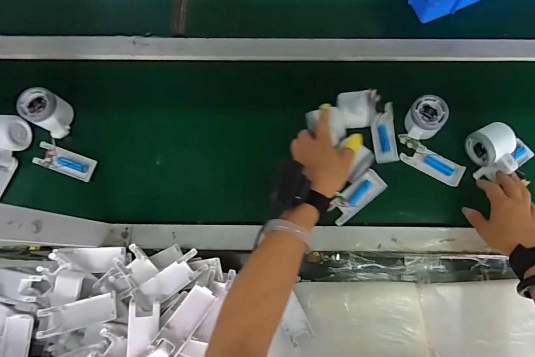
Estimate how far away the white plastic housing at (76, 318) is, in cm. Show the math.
Endpoints: (37, 328), (116, 308)
Physical span ≈ 11.6 cm
Span in the image = √((116 − 37)² + (328 − 308)²) = 81 px
Focal length ≈ 320 px
Depth = focal length × physical span ÷ span in the image = 320 × 11.6 ÷ 81 = 45.8 cm
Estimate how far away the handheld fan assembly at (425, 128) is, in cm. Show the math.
Endpoints: (425, 94), (452, 187)
Physical span ≈ 15.8 cm
Span in the image = √((452 − 425)² + (187 − 94)²) = 97 px
Depth = focal length × physical span ÷ span in the image = 320 × 15.8 ÷ 97 = 52.1 cm
